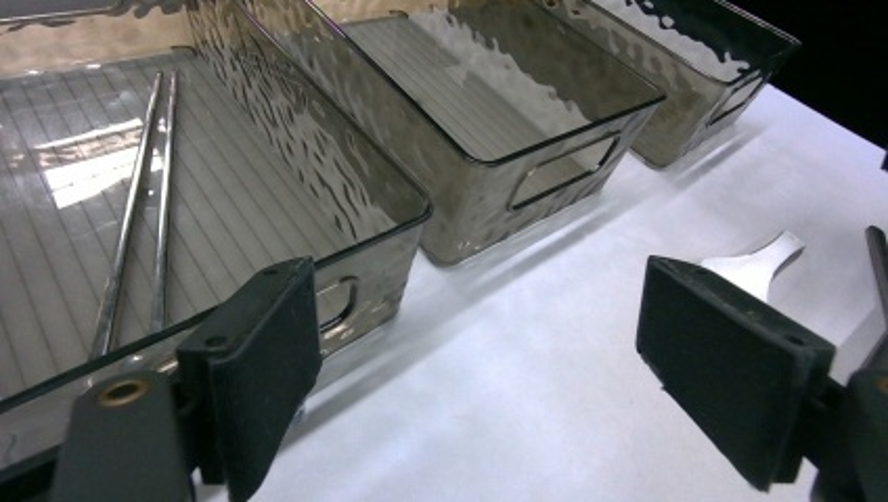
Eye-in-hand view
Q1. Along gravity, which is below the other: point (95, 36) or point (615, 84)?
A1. point (95, 36)

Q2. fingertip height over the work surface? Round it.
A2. 0.11 metres

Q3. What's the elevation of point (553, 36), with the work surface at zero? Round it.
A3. 0.07 metres

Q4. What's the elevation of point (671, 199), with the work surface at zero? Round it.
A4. 0.00 metres

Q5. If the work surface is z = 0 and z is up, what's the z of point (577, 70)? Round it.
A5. 0.06 metres

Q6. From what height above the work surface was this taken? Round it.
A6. 0.20 metres

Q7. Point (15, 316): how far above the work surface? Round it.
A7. 0.00 metres

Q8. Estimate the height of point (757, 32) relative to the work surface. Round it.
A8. 0.07 metres

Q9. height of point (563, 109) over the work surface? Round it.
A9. 0.03 metres

